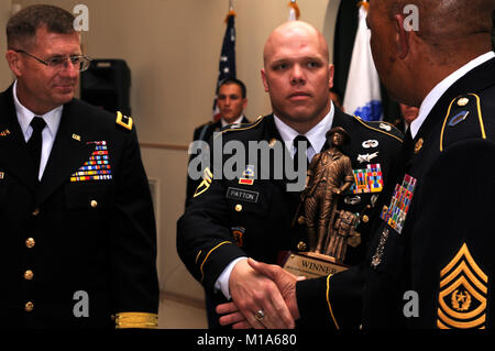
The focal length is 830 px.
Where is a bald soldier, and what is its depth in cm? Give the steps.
Location: (270, 195)
Edge pixels: (223, 300), (325, 41)
Apparent span = sqrt((325 - 223)**2 + (300 - 41)**2) = 278 px
Actual span ~ 62.4 cm
Depth = focal length * actual span / apparent span = 830 * 62.4 / 278 = 186.3 cm
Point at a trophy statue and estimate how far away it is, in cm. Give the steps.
Location: (326, 211)
Edge pixels: (315, 276), (338, 127)
Apparent span = sqrt((338 - 315)**2 + (276 - 127)**2) = 151 px
Actual span ~ 31.4 cm
Depth = focal length * actual span / apparent span = 830 * 31.4 / 151 = 172.6 cm
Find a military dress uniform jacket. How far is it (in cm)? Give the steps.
Location: (265, 200)
Edge pixels: (179, 253), (388, 125)
Apparent span = sqrt((388 - 179)**2 + (253 - 125)**2) = 245 px
Actual span ~ 54.6 cm
Depth = focal length * actual span / apparent span = 830 * 54.6 / 245 = 185.0 cm
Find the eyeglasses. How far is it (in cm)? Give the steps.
Location: (62, 61)
Edge pixels: (15, 51), (89, 64)
Apparent span = sqrt((89 - 15)**2 + (64 - 51)**2) = 75 px
Actual span ~ 18.1 cm
Depth = focal length * actual span / apparent span = 830 * 18.1 / 75 = 200.3 cm
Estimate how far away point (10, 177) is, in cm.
189.8
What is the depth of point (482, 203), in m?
1.21
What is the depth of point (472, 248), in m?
1.21
